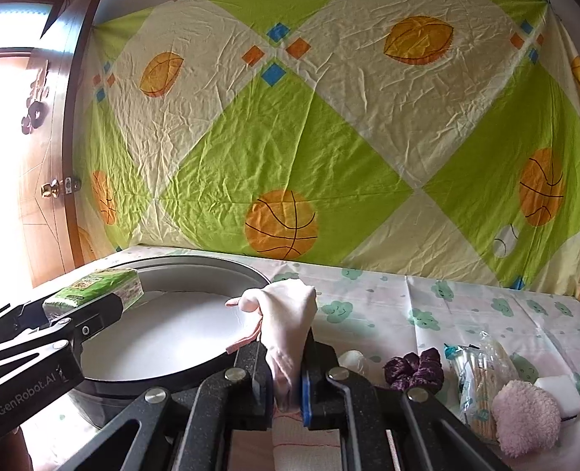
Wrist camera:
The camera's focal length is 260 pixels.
**Question:** Estimate how far from the lens the purple scrunchie at (414, 369) is. Measure in cm. Reply in plain English.
**Answer:** It's 19.2 centimeters away.

**Question:** Tell me how far into the scene the surface at (385, 220) sits, measured from the camera. Measure in cm. Reply in plain English.
**Answer:** I'd say 44.4 centimeters.

**Question:** Is it the pale pink cloth at (290, 333) or the flowered table cover at (469, 308) that's farther from the camera? Reply in plain English.
**Answer:** The flowered table cover, it's more distant.

**Question:** Am I right that the surface at (414, 369) is closer to the camera than the surface at (483, 279), or not?
**Answer:** yes

**Question:** Please tell me the depth of the surface at (111, 299) as seen from the camera. Measure in cm. Reply in plain English.
**Answer:** That's 12.7 centimeters.

**Question:** The surface at (115, 130) further away than the surface at (364, 105)?
**Answer:** yes

**Question:** Tell me the distance between the surface at (94, 198) and the pale pink cloth at (290, 333). Measure in cm. Reply in plain English.
**Answer:** Roughly 85.4 centimeters in a straight line.

